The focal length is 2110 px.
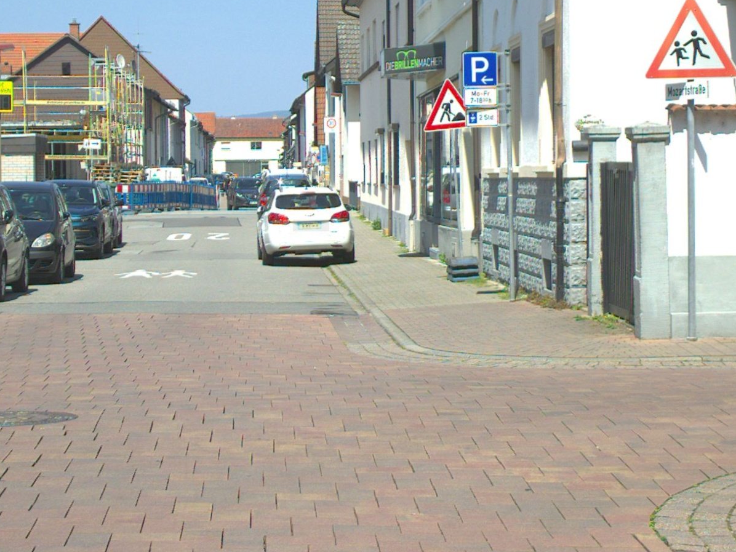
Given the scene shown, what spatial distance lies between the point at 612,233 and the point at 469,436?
31.5 ft

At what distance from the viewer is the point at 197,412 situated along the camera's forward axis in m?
13.2

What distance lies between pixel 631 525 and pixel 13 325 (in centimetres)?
1386

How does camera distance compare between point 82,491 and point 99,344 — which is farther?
point 99,344

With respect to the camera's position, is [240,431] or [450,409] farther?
[450,409]

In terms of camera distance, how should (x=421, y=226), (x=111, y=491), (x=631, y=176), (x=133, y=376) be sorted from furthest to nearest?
(x=421, y=226)
(x=631, y=176)
(x=133, y=376)
(x=111, y=491)

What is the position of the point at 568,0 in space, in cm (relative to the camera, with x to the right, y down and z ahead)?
(234, -320, 2467)

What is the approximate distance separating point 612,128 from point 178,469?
11169 millimetres

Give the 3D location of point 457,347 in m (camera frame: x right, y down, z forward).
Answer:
(0.79, 0.63, 18.67)

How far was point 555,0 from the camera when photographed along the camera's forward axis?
25315 mm

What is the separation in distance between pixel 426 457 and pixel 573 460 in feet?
2.67

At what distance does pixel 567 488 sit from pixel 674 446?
1.46m

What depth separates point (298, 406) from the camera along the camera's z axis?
44.4 feet

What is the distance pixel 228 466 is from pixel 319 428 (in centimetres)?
160

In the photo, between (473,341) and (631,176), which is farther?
(631,176)

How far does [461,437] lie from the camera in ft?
40.2

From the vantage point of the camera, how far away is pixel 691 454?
11.6 meters

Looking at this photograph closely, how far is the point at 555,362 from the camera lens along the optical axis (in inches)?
692

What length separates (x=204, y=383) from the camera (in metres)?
15.5

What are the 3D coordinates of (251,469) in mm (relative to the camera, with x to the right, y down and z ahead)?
(-607, 1004, 10995)

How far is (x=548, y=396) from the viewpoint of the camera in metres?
14.1

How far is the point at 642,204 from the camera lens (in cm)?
2046

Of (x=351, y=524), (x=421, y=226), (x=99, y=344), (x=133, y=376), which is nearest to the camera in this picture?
(x=351, y=524)
